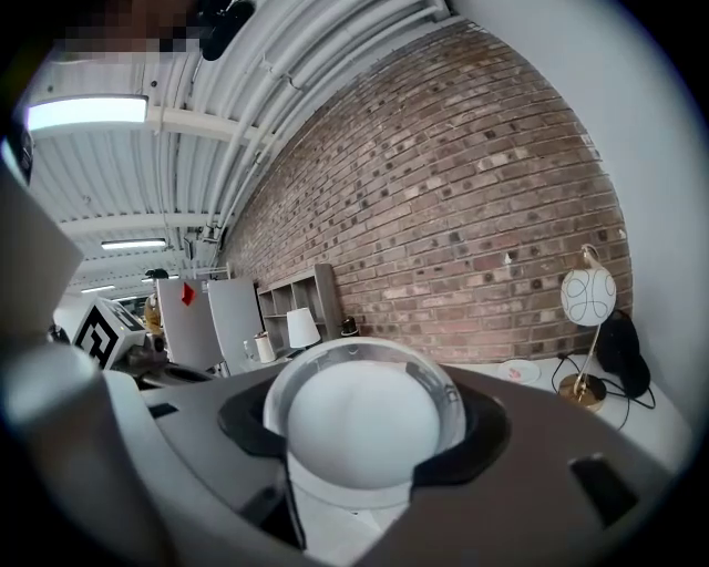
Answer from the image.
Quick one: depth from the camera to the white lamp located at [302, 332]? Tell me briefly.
About 0.762m from the camera.

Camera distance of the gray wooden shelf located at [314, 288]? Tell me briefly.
1.102m.

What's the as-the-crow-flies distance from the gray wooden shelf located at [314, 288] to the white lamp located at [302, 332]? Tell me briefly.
About 0.395m apart.

